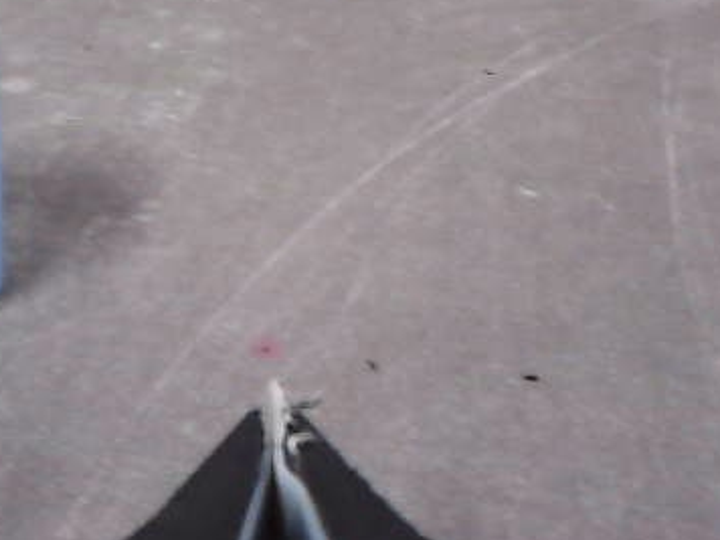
depth of pixel x=168, y=528: 0.092 metres
line length pixel x=340, y=203 to pixel x=37, y=365: 0.147 metres
lens-to-pixel x=37, y=365 distance: 0.294 metres
distance from camera to pixel x=340, y=203: 0.385 metres
